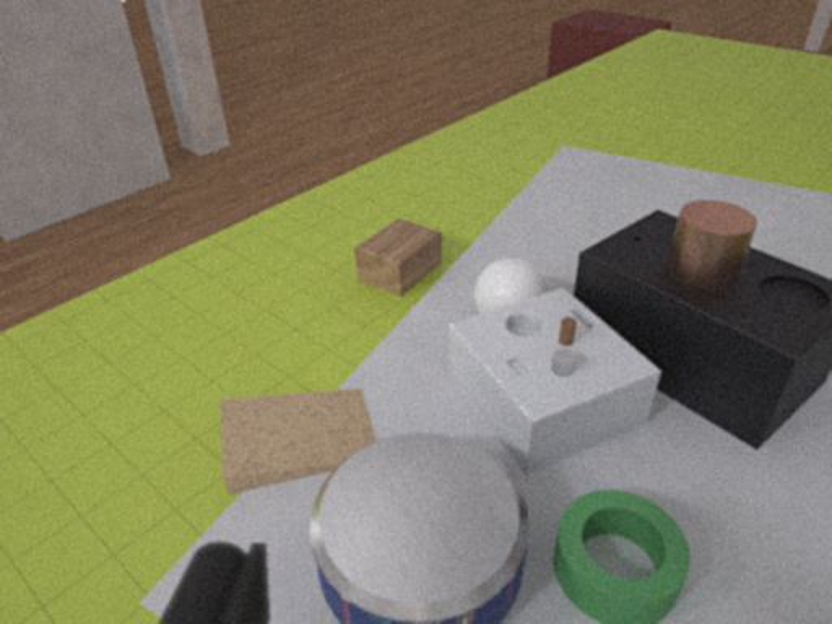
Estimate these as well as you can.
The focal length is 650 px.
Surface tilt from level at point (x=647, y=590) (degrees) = 0°
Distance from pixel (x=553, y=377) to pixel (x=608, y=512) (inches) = 2.6 inches
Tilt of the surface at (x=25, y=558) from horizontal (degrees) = 0°
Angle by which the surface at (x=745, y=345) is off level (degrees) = 89°
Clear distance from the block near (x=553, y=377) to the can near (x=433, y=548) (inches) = 0.9 inches
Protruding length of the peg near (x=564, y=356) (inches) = 0.3 inches
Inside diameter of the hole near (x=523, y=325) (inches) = 0.8 inches
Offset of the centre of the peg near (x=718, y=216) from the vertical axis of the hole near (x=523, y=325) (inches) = 3.7 inches
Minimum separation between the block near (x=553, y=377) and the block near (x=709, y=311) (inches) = 0.3 inches
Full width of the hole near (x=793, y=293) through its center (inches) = 1.2 inches
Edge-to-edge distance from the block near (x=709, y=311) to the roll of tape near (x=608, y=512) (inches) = 3.1 inches
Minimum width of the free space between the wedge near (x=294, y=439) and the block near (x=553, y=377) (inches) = 1.9 inches
